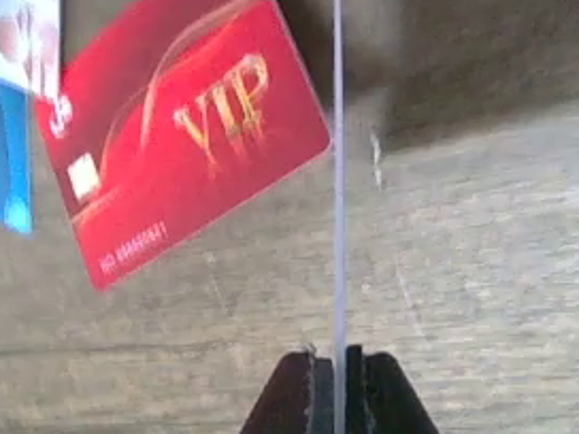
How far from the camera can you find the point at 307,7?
0.17 m

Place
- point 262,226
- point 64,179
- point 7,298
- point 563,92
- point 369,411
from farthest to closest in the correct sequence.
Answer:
point 7,298 > point 64,179 > point 262,226 > point 563,92 > point 369,411

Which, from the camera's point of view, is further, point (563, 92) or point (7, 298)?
point (7, 298)

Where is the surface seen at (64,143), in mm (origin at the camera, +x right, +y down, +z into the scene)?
(-58, -19, 215)

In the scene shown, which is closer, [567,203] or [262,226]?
[567,203]

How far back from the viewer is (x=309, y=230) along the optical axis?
0.19 m

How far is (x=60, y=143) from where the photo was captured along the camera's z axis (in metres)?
0.22

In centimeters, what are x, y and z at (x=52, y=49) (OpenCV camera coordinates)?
(-5.9, -4.2, 20.5)

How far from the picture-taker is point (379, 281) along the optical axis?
7.22 inches

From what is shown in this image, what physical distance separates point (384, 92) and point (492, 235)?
0.116 ft

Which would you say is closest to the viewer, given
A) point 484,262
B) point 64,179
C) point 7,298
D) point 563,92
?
point 563,92

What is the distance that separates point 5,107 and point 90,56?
3.8 cm

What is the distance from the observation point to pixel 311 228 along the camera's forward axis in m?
0.19

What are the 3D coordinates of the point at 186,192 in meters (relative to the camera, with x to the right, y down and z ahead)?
(-0.024, -0.006, 0.193)

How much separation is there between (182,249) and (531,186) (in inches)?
3.63

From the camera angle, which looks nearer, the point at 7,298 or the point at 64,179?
the point at 64,179

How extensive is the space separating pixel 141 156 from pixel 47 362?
93 millimetres

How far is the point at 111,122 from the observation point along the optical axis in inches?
7.99

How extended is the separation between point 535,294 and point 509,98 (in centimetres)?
4.0

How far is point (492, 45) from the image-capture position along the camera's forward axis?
0.486 ft

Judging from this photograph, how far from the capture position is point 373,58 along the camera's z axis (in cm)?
16.2

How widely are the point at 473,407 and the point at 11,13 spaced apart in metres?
0.14

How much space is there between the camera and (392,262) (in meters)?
0.18
